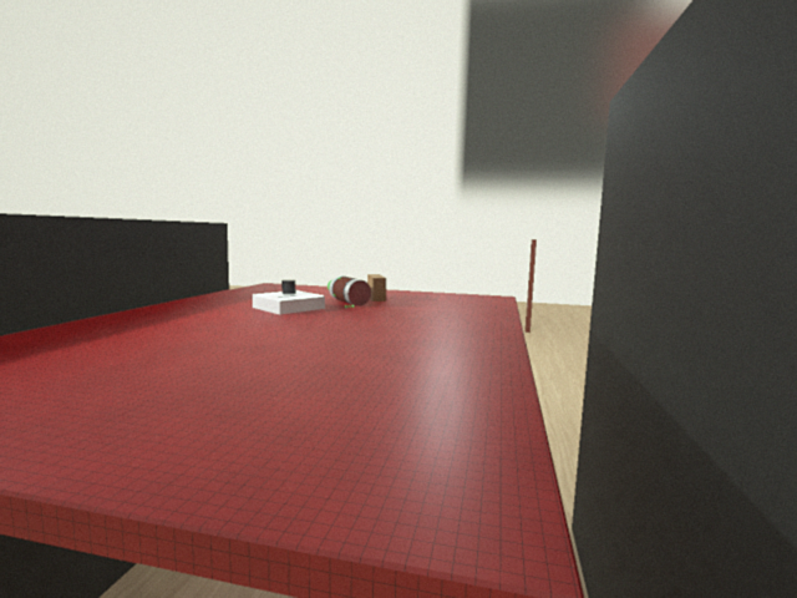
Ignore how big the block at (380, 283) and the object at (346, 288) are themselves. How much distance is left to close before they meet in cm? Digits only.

3.0

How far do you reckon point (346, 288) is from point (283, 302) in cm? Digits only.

14.8

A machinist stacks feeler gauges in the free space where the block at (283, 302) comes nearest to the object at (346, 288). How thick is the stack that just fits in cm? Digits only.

4.9

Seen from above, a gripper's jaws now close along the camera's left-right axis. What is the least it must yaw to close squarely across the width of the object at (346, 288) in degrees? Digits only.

33

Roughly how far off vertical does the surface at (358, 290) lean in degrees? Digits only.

0

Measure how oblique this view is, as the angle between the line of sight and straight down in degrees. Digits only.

82

